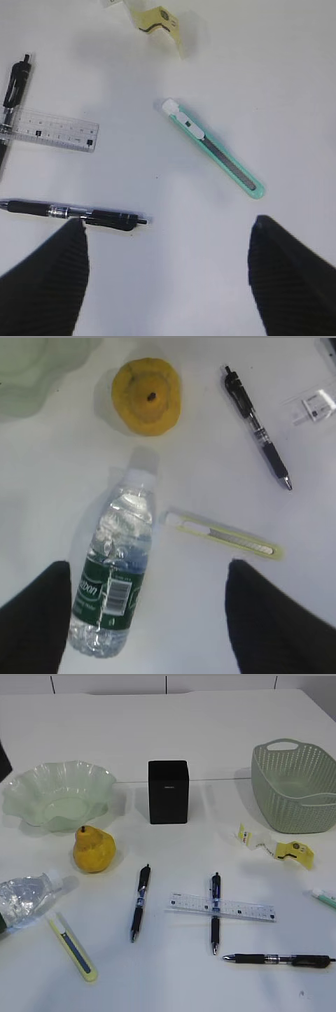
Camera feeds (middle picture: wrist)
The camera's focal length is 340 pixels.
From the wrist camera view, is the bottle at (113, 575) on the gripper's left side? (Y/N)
Y
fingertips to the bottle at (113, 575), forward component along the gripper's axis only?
~170 millimetres
